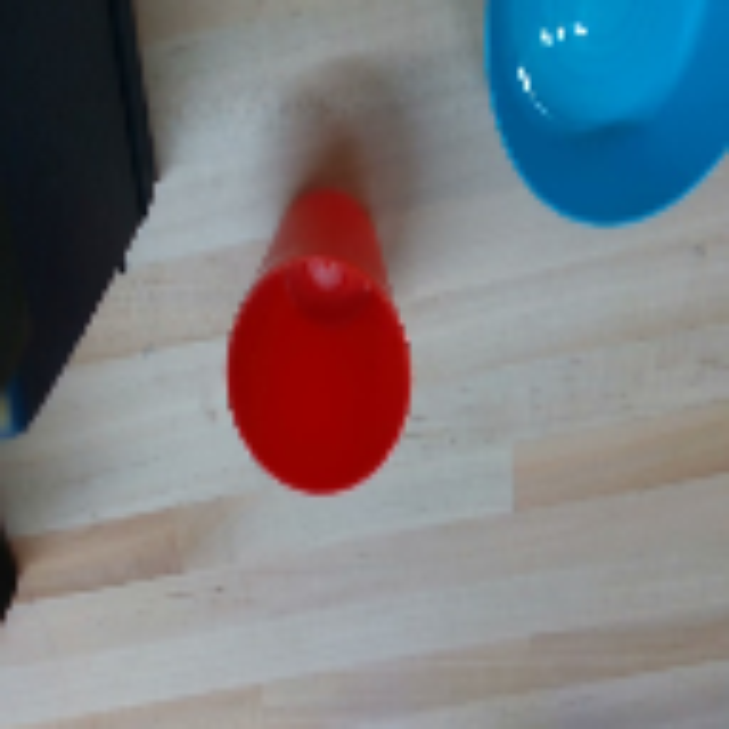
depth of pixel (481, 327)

approximately 36.3 centimeters

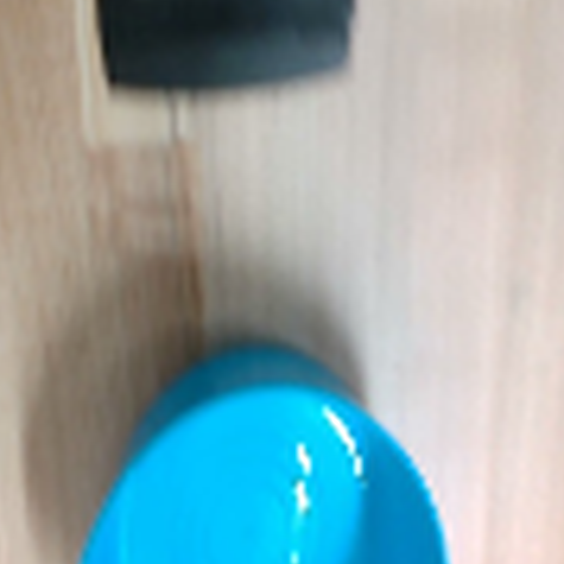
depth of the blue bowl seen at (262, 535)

approximately 27.1 centimeters

